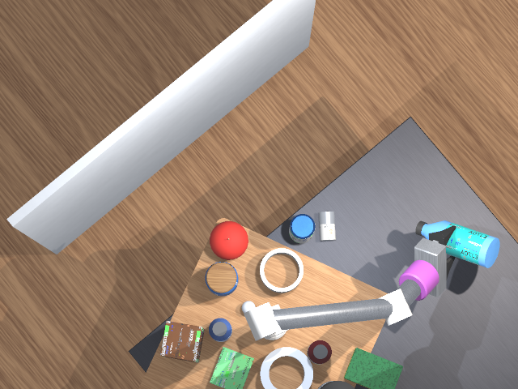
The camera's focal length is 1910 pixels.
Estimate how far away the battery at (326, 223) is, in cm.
401.8
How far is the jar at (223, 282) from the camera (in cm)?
398.9
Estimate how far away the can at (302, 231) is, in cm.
409.3
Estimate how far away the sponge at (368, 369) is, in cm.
408.7
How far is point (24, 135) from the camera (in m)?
4.771
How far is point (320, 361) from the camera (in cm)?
401.7
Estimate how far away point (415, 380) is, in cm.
410.2
